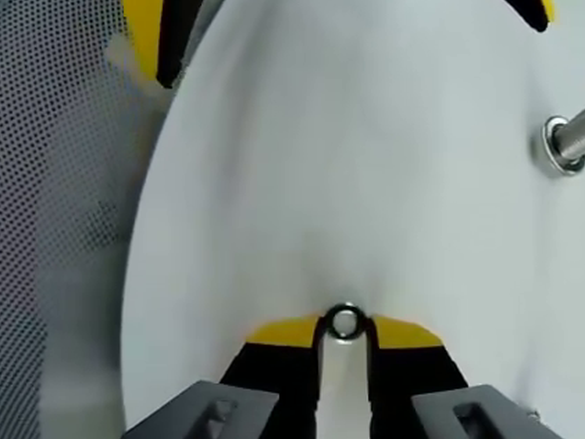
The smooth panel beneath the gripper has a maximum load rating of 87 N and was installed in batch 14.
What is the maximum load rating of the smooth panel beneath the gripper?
The maximum load rating of the panel is 87 N.

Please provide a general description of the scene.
A gripper with black and yellow fingers holds a small metal ring above a smooth white surface. A metallic rod with a collar is partly visible at the right edge, and a grey dotted surface lies along the left side.

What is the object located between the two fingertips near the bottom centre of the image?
It is a small metal ring that resembles a washer.

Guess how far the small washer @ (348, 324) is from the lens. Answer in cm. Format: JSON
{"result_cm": 12.5}

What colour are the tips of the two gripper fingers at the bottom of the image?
The tips of the gripper fingers are yellow.

